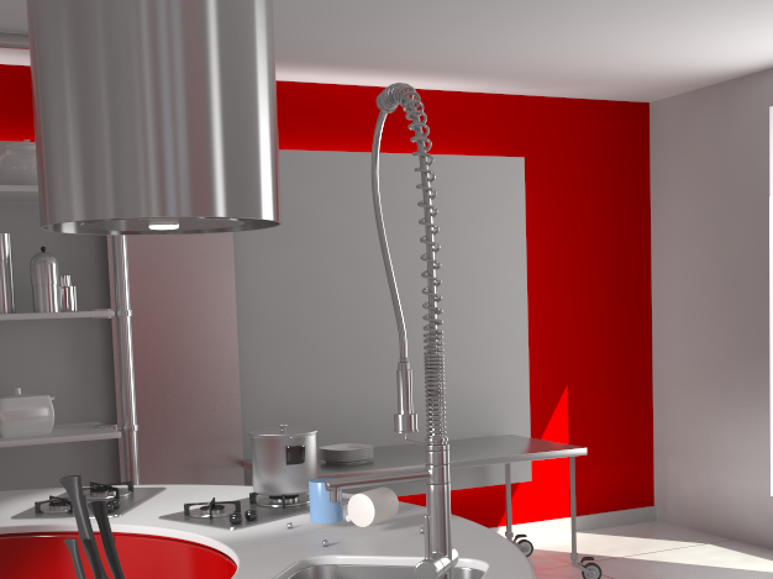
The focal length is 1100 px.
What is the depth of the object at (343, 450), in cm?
519.4
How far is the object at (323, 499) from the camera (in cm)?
267.0
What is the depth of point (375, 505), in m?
2.57
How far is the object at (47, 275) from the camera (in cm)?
454.7
